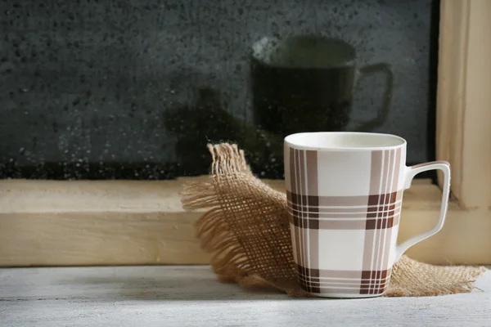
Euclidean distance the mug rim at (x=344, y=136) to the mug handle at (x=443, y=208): 0.084m
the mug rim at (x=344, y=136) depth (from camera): 0.641m
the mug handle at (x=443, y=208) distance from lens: 0.622m
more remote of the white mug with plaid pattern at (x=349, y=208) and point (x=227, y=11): point (x=227, y=11)
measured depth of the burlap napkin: 0.648m
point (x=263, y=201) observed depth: 0.651m
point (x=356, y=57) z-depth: 0.703m
